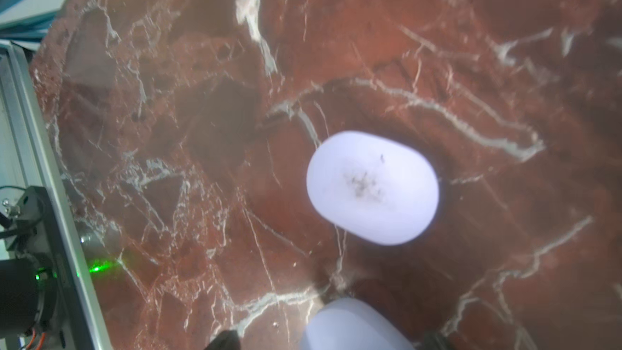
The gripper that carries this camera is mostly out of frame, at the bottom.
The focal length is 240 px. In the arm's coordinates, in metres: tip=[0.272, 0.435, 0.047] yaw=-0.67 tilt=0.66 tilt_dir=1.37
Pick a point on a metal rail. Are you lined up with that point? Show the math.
Metal rail: at (81, 266)
Where the gripper would land if lowered vertically: (335, 333)
Offset right in the picture: about -0.257 m
Offset up in the picture: about 0.011 m
Picture right, in the arm's axes = (cos(yaw), sin(yaw)) = (cos(-0.67), sin(-0.67)) = (0.784, -0.621)
Picture up, in the arm's axes = (-sin(yaw), cos(yaw)) = (0.621, 0.784)
Move = offset right * picture right + offset up * picture up = -0.257 * (0.784, -0.621) + 0.011 * (0.621, 0.784) = (-0.195, 0.168) m
New position = tip + move = (0.272, 0.435) + (-0.195, 0.168) = (0.077, 0.603) m
Distance to move = sqrt((-0.195)^2 + 0.168^2) = 0.257 m
Lined up (within 0.02 m)? 0.257 >= 0.02, so no
